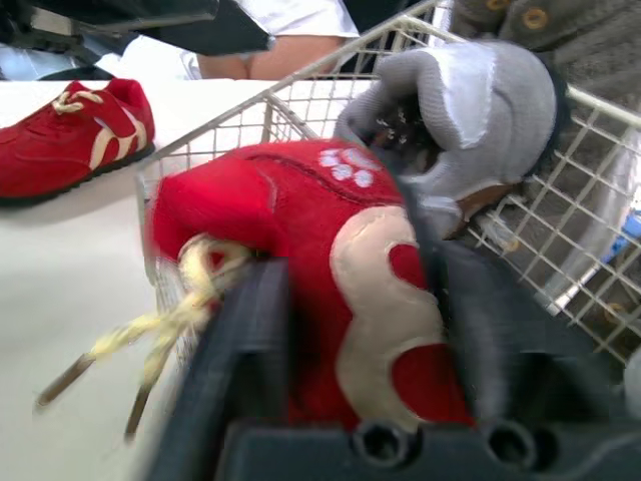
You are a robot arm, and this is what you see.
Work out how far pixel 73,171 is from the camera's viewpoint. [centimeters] 32.4 centimetres
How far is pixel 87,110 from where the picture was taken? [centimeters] 32.6 centimetres
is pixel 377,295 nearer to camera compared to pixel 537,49 yes
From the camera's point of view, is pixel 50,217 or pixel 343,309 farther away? pixel 50,217
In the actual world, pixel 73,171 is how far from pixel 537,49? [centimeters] 33.8 centimetres
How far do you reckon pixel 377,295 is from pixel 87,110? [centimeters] 34.1 centimetres
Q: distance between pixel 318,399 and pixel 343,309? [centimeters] 2.0 centimetres
